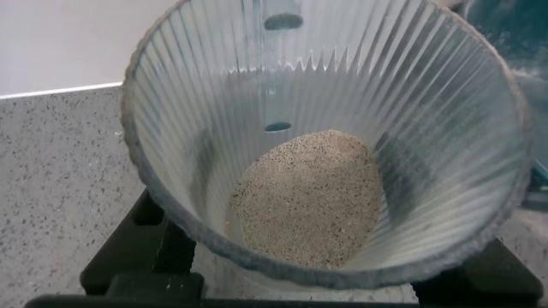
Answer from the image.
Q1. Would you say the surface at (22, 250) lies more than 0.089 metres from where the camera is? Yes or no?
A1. yes

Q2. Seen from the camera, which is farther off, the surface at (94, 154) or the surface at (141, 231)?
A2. the surface at (94, 154)

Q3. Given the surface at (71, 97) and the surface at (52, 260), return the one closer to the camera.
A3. the surface at (52, 260)

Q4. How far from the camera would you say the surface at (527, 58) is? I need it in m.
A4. 0.281 metres

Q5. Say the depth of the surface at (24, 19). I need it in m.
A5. 0.215 metres

